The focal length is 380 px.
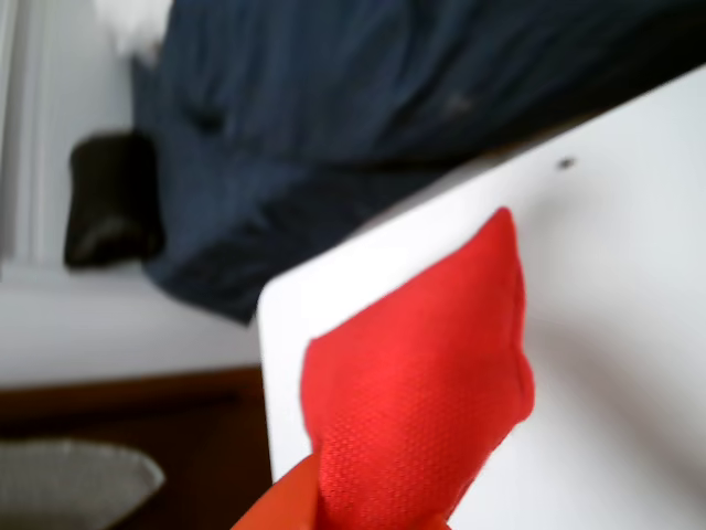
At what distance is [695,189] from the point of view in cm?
23.5

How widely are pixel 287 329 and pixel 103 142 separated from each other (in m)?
0.72

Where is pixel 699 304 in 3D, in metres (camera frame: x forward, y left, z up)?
(0.225, -0.207, -0.019)

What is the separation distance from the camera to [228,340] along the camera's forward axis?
2.865 ft

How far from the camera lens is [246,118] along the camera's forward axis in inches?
21.78

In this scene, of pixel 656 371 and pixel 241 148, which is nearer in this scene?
pixel 656 371

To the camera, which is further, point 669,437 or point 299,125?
point 299,125

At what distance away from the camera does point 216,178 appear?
70.5 cm

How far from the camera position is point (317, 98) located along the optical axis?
1.506 feet

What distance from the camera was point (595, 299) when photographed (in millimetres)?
259

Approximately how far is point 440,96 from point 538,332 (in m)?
0.26

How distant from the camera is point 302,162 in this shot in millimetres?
536

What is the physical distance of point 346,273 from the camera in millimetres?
383

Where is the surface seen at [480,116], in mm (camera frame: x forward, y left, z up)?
(403, -136, 162)

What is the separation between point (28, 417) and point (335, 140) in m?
0.63

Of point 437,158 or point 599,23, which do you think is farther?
point 437,158

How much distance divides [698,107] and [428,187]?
0.985 ft

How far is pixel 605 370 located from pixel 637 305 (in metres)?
0.05

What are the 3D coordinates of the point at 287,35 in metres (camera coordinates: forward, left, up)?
(0.444, 0.073, 0.272)

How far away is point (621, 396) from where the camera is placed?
0.24 meters

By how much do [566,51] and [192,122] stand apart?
1.955 feet

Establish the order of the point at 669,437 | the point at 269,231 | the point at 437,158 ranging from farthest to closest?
1. the point at 269,231
2. the point at 437,158
3. the point at 669,437

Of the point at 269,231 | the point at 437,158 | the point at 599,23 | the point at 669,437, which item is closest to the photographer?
the point at 669,437
